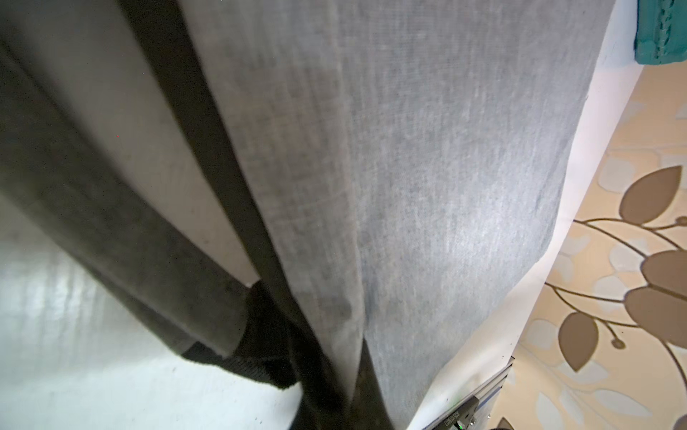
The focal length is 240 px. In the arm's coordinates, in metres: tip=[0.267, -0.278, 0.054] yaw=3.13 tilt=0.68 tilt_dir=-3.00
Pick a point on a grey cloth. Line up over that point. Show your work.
Grey cloth: pixel (399, 112)
Where the gripper would land: (296, 296)
Offset right in the image ≈ 0.022 m
Offset up in the image ≈ 0.082 m
Image right, in the arm's axes = (cos(yaw), sin(yaw)) = (cos(3.13), sin(3.13)) = (-1.000, 0.012)
Image up, in the arm's axes = (-sin(yaw), cos(yaw)) = (-0.012, -1.000)
Move = offset right × image right + offset up × image up = 0.022 × (-1.000, 0.012) + 0.082 × (-0.012, -1.000) = (-0.023, -0.082) m
Target = tip + move = (0.267, -0.278) + (-0.023, -0.082) = (0.244, -0.360) m
Distance to move = √((-0.023)² + (-0.082)²) = 0.085 m
Already lined up (within 0.02 m)? 0.085 ≥ 0.02, so no
